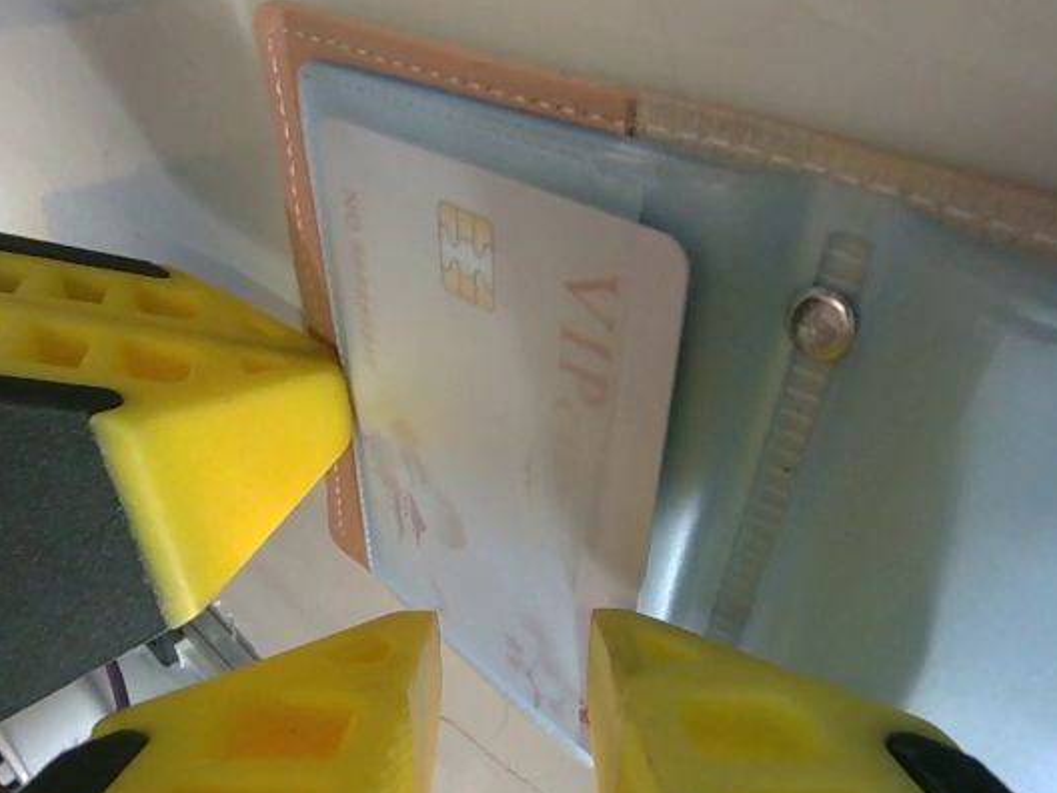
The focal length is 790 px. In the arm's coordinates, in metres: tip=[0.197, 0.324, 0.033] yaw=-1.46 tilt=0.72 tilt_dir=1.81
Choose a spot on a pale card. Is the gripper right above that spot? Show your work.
Pale card: at (509, 409)
Going straight down, the gripper lands at: (582, 587)
Error right in the image ≈ -0.011 m
Error up in the image ≈ 0.023 m
Image right, in the arm's axes = (cos(yaw), sin(yaw)) = (cos(-1.46), sin(-1.46)) = (0.111, -0.994)
Image up, in the arm's axes = (-sin(yaw), cos(yaw)) = (0.994, 0.111)
Move = error right × image right + error up × image up = -0.011 × (0.111, -0.994) + 0.023 × (0.994, 0.111) = (0.022, 0.013) m
Goal = tip + move = (0.197, 0.324) + (0.022, 0.013) = (0.219, 0.337) m
Length of the move = √(0.022² + 0.013²) = 0.026 m
Lined up (within 0.02 m)? 0.026 ≥ 0.02, so no
